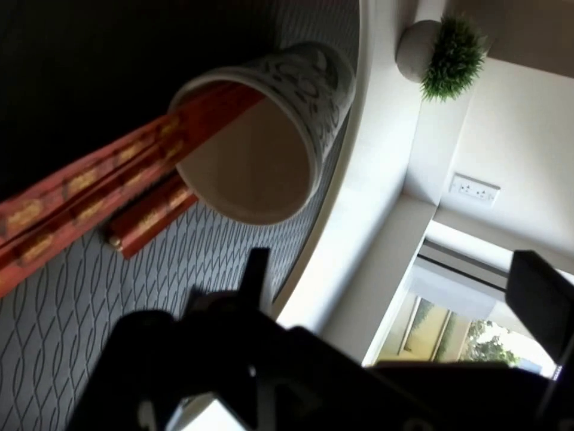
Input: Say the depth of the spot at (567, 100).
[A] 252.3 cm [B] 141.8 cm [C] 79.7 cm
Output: [C] 79.7 cm
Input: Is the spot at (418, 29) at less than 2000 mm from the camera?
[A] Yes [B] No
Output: [A] Yes
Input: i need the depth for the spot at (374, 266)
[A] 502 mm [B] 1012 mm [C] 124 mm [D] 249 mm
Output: [B] 1012 mm
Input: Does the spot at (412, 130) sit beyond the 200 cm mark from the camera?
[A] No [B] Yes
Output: [A] No
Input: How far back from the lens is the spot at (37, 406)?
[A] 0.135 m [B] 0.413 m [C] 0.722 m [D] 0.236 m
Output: [D] 0.236 m
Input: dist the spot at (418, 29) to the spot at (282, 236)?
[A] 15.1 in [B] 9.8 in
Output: [A] 15.1 in
